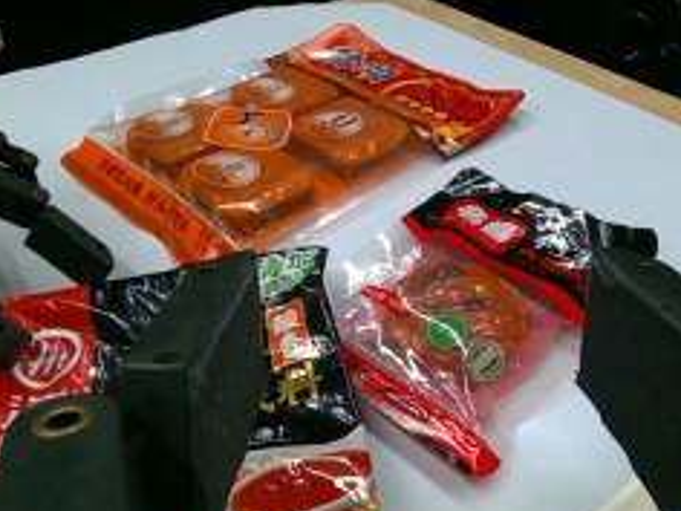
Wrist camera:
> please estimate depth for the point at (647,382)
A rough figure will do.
8 centimeters.
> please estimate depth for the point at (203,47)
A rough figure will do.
53 centimeters.
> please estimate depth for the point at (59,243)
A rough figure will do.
29 centimeters.
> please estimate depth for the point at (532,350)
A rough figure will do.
26 centimeters.
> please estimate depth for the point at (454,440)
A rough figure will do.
23 centimeters.
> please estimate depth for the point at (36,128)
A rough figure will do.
44 centimeters.
